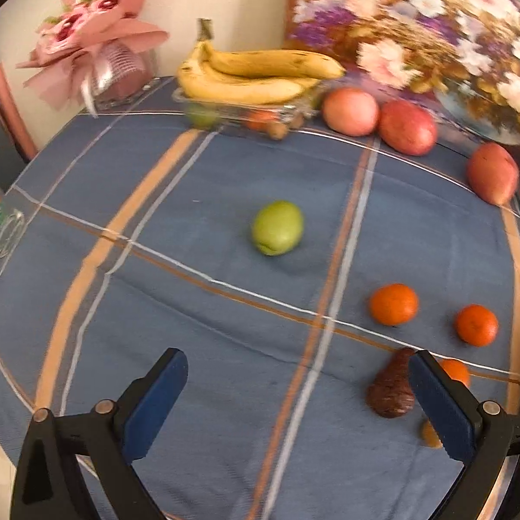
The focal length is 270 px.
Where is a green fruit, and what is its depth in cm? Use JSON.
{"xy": [277, 227], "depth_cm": 20.5}
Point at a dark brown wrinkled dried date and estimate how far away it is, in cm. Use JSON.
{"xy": [390, 398], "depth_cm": 16.0}
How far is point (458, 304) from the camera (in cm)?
21.1
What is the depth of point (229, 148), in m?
0.287
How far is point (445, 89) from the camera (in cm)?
25.7
